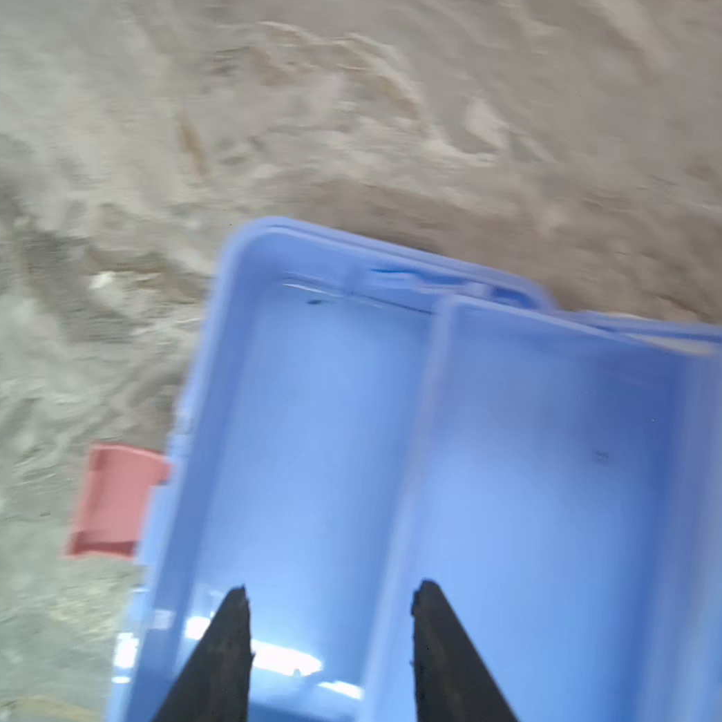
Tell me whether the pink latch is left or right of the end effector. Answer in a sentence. The side of the gripper that the pink latch is on is the left.
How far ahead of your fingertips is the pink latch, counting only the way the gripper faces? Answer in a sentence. Only counting the approach direction, the pink latch is forward of the fingertip plane by 10.0 cm.
